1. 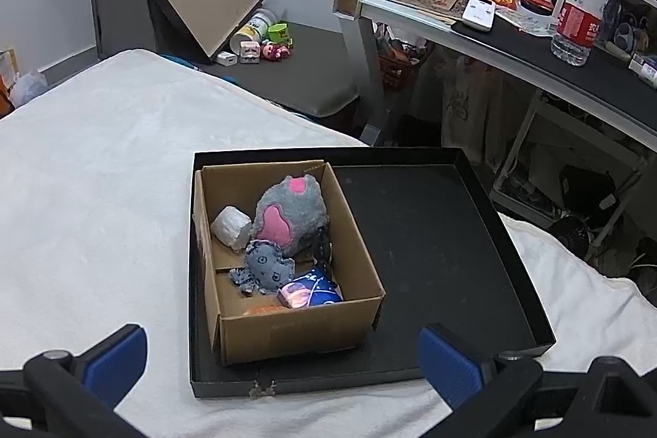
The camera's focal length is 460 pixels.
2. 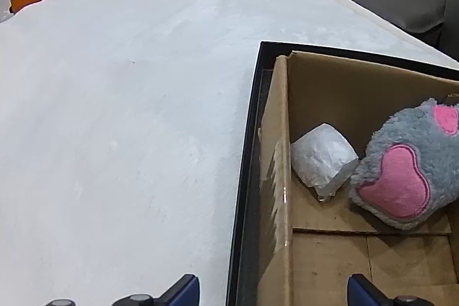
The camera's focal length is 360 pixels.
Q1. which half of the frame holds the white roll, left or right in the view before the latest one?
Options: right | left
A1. left

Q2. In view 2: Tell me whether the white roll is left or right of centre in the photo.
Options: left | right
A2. right

